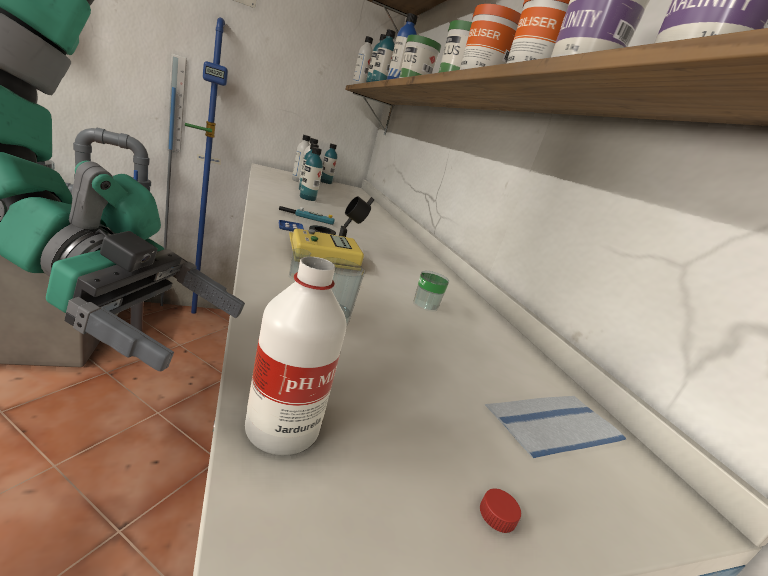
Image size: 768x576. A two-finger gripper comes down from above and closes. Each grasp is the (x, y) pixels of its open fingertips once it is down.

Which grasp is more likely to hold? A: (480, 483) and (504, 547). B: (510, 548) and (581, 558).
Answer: A

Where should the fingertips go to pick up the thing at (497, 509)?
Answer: [[472, 493], [526, 534]]

